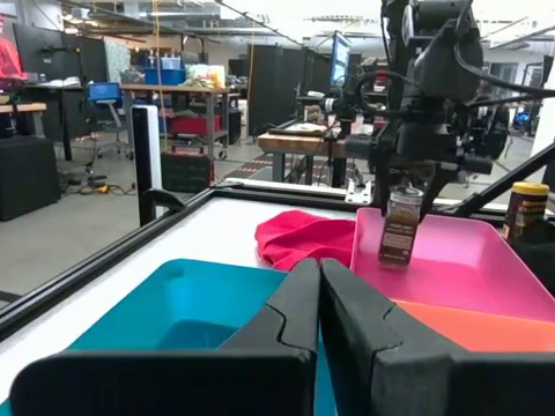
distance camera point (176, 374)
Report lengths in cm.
3.5 cm
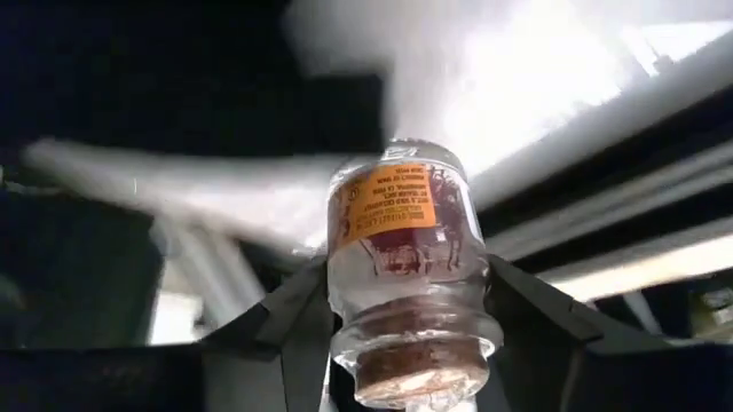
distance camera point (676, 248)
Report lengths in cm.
16.0 cm
